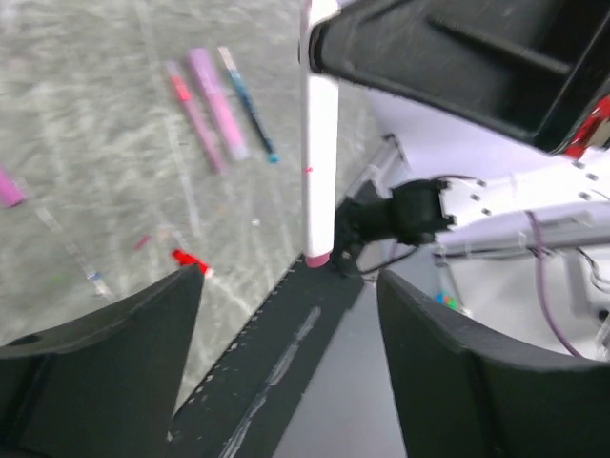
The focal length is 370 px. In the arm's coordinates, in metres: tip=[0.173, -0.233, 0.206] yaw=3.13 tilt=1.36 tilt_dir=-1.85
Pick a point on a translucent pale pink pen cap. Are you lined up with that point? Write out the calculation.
Translucent pale pink pen cap: at (200, 59)
Going straight down, the gripper lands at: (82, 311)
Offset right in the image ≈ 0.048 m
Offset up in the image ≈ 0.253 m
Image right, in the arm's axes = (cos(yaw), sin(yaw)) = (cos(3.13), sin(3.13)) = (-1.000, 0.012)
Image up, in the arm's axes = (-sin(yaw), cos(yaw)) = (-0.012, -1.000)
Move = offset right × image right + offset up × image up = 0.048 × (-1.000, 0.012) + 0.253 × (-0.012, -1.000) = (-0.051, -0.252) m
Target = tip + move = (0.173, -0.233) + (-0.051, -0.252) = (0.122, -0.485) m
Length of the move = √((-0.051)² + (-0.252)²) = 0.257 m
Lined up (within 0.02 m)? 0.257 ≥ 0.02, so no
